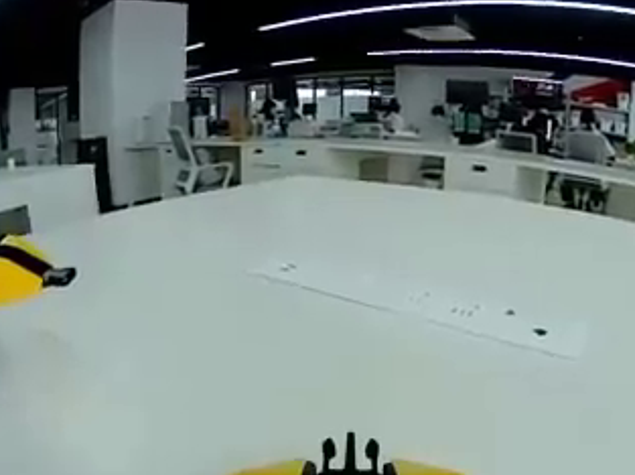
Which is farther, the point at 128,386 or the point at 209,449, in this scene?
the point at 128,386

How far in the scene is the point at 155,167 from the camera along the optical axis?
14.478 ft

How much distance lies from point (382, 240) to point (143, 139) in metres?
4.32

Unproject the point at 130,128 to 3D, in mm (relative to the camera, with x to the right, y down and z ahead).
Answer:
(-2014, -1201, 4206)

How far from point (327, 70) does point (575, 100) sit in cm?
314.9

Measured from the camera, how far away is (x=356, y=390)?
8.79 inches

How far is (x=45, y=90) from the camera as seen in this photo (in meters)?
4.66

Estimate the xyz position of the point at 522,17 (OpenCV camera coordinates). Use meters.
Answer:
(2.357, -2.707, 4.188)

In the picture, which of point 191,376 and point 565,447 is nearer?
point 565,447

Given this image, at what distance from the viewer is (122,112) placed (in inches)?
162.21

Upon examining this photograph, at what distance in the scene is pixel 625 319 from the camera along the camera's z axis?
0.997ft

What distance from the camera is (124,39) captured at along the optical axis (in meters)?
3.98

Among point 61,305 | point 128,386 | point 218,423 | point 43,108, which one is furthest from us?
point 43,108

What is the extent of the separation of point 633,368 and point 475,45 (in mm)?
5486

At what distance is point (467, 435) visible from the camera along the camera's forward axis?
18.1 cm

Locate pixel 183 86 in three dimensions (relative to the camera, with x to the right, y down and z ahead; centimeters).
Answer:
(-156.7, -177.9, 460.1)

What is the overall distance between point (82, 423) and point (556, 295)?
399 millimetres

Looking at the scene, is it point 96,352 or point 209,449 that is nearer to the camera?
point 209,449

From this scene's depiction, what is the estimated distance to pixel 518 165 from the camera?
1.99 meters

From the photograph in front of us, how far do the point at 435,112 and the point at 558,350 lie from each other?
4.99 meters

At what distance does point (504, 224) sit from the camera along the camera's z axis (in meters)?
0.67

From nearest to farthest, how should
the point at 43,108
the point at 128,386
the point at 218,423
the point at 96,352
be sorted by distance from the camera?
1. the point at 218,423
2. the point at 128,386
3. the point at 96,352
4. the point at 43,108

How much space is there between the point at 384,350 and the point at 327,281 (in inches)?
5.24
